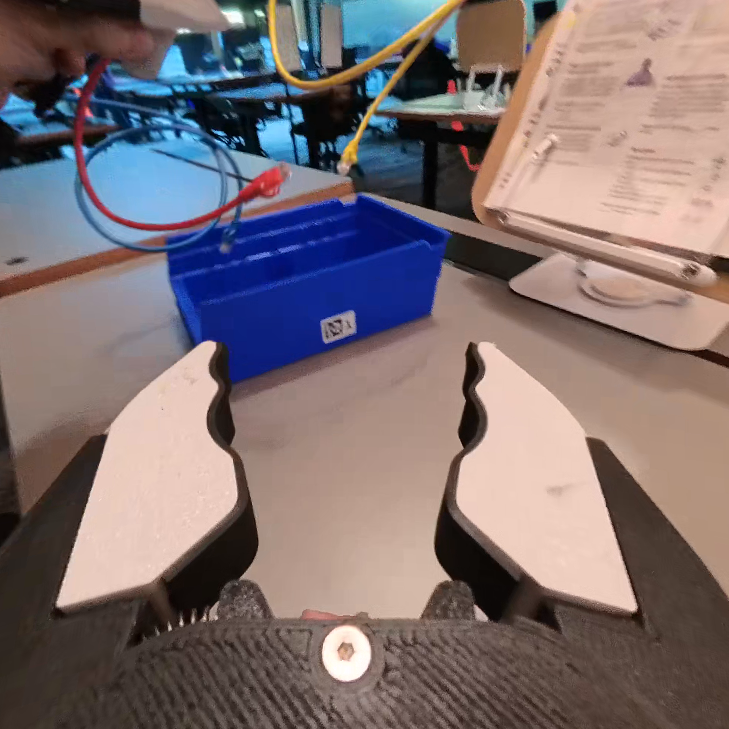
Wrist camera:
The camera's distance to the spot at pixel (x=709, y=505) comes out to 11.8 inches.
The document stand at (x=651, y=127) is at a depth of 15.6 inches.
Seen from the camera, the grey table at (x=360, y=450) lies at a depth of 13.9 inches.
